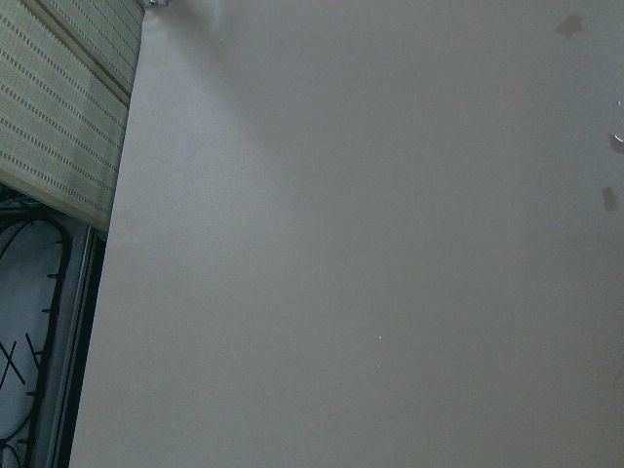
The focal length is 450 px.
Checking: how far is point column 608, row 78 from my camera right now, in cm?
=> Approximately 41.8 cm
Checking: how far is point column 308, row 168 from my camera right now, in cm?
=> Approximately 45.1 cm
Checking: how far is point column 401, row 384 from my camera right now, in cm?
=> Approximately 37.9 cm
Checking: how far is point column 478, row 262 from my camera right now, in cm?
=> Approximately 39.5 cm
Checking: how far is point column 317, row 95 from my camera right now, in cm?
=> Approximately 47.2 cm
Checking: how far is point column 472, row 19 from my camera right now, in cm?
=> Approximately 46.1 cm
